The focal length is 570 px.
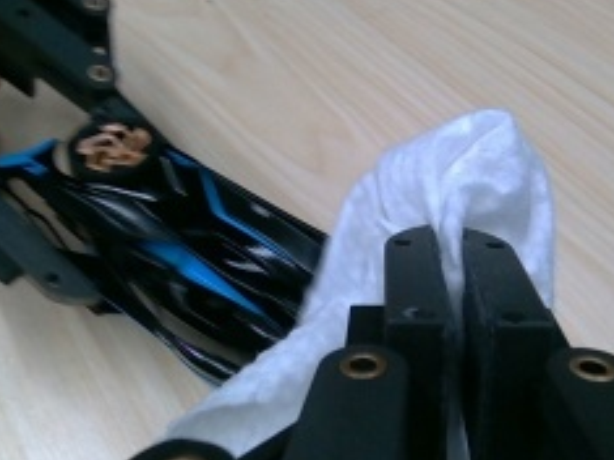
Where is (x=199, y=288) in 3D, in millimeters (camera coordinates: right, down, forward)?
(-25, 14, 141)

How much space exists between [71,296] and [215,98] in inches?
5.28

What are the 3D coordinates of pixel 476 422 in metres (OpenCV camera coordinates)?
(0.023, 0.026, 0.074)

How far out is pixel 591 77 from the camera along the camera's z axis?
0.853 feet

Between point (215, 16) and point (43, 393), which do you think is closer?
point (43, 393)

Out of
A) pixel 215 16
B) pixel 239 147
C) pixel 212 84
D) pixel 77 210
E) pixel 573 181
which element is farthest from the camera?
pixel 215 16

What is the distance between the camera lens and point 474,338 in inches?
3.01

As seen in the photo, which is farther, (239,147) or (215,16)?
(215,16)

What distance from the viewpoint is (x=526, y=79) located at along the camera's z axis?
0.855ft

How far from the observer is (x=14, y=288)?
206 mm

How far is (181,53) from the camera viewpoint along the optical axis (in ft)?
0.939

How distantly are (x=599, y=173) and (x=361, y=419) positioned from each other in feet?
0.670

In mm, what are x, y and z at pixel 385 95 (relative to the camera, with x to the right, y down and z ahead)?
(36, -62, 258)

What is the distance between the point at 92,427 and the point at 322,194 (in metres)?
0.110

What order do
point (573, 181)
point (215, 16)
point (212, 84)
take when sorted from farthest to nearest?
point (215, 16)
point (212, 84)
point (573, 181)

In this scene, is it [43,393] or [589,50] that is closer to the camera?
[43,393]

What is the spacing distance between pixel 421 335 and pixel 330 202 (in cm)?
15.2

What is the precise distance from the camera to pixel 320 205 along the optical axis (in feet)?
0.720

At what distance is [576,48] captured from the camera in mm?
275

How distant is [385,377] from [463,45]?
0.253 m

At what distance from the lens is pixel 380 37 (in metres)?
0.287

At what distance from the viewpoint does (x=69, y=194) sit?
14.3cm

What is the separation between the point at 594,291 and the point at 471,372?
5.30 inches
